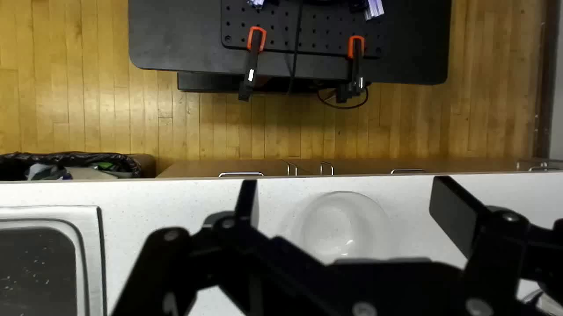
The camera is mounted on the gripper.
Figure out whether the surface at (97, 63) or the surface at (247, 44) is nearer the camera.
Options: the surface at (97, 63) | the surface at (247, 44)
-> the surface at (247, 44)
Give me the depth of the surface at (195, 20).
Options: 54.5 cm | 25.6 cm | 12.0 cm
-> 54.5 cm
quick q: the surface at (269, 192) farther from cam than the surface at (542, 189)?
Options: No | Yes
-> No
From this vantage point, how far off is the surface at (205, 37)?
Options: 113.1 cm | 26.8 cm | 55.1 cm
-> 55.1 cm
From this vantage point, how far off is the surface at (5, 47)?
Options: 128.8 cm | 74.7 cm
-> 128.8 cm
